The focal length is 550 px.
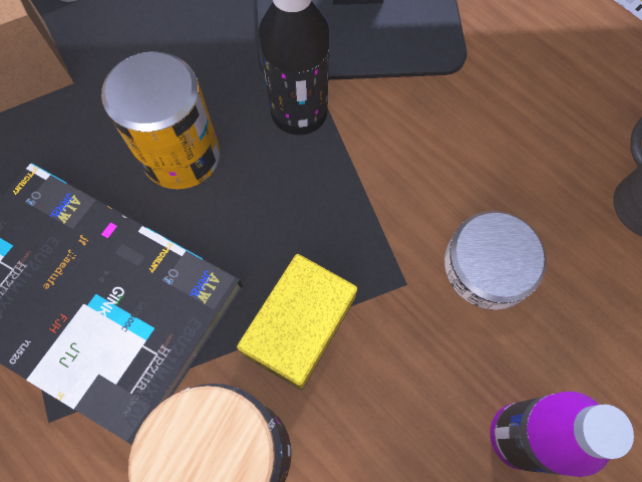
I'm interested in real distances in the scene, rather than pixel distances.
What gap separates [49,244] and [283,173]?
212 millimetres

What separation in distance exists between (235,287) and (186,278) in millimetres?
42

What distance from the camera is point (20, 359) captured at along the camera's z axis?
45.4cm

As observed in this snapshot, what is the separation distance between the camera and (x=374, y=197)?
0.529 metres

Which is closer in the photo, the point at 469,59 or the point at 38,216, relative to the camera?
the point at 38,216

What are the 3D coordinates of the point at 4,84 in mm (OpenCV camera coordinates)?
(-293, -145, 533)

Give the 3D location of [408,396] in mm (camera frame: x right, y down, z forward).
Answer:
(74, 131, 465)

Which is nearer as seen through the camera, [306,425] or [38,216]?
[306,425]

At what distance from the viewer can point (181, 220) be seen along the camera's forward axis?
1.706ft

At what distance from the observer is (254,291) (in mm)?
496

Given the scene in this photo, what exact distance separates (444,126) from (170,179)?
273 millimetres

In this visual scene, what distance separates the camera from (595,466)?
33.6 centimetres

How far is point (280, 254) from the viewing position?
50.8 centimetres

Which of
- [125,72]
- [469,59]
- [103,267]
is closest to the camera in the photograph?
[125,72]

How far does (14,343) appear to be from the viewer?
0.458 meters

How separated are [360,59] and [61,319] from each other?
37.2 cm

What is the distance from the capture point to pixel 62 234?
19.32 inches
